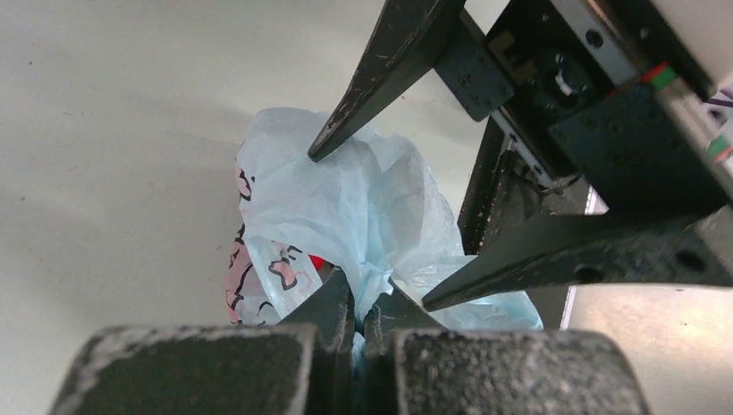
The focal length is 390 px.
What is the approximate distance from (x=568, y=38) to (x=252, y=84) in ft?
1.349

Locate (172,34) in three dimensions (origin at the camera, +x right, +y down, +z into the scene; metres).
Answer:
(-0.241, -0.216, 0.478)

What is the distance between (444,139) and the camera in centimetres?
49.4

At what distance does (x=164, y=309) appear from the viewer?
1.310ft

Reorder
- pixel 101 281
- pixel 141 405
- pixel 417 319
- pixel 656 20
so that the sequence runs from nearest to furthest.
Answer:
1. pixel 141 405
2. pixel 417 319
3. pixel 656 20
4. pixel 101 281

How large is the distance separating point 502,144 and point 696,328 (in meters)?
0.328

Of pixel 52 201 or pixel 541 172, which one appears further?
pixel 52 201

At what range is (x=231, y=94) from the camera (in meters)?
0.467

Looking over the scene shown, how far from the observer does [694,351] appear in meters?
0.462

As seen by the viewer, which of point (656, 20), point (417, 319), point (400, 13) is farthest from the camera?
point (400, 13)

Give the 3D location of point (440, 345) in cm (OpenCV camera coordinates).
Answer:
(0.6, 1.2, 3.3)

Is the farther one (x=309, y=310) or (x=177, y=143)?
(x=177, y=143)

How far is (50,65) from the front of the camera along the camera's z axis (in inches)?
17.65

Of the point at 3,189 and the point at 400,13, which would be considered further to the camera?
the point at 3,189

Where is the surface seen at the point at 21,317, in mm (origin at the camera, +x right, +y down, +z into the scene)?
(-345, 110, 381)

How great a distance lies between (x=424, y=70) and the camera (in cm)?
18.2

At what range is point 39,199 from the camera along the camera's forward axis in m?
0.410

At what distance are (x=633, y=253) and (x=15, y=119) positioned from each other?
58.0 centimetres

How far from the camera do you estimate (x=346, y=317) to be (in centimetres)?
8.4

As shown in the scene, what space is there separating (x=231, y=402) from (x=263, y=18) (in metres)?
0.551

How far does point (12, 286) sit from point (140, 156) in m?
0.179

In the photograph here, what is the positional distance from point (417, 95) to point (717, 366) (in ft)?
1.623

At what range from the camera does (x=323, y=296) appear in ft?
0.317
